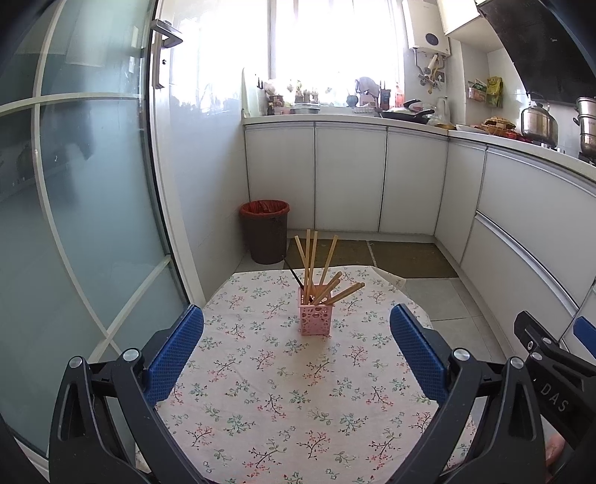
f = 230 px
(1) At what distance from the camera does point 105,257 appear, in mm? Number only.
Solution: 282
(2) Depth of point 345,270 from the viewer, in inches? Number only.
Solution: 28.1
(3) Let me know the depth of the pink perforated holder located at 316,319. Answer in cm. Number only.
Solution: 48.5
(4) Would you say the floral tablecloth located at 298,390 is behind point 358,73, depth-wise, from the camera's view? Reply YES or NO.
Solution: NO
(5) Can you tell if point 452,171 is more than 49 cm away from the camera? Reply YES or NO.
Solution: YES
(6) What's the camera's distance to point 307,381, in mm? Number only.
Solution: 398
